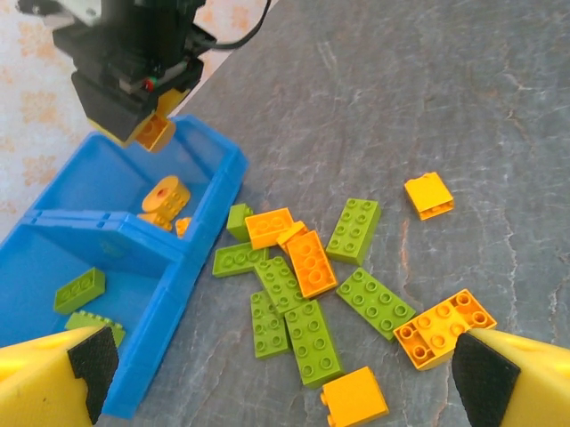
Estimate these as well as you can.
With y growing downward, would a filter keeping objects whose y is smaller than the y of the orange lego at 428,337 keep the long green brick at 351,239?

yes

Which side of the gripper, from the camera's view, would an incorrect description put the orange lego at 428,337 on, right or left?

left

